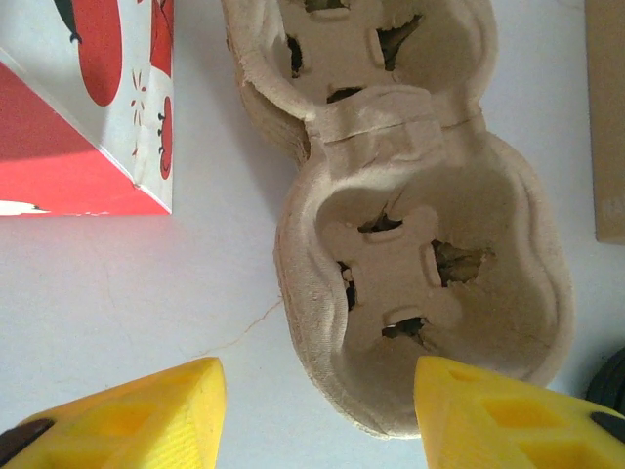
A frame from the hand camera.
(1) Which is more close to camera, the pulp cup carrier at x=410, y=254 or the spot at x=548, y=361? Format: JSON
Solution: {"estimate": "spot at x=548, y=361"}
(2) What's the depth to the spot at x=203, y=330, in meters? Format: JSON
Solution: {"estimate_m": 0.198}
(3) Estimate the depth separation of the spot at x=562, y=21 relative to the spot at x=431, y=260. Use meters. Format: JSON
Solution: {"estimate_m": 0.079}
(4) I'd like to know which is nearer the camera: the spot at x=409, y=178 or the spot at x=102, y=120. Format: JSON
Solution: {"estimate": "spot at x=102, y=120"}
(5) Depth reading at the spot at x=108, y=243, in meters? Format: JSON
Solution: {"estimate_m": 0.199}
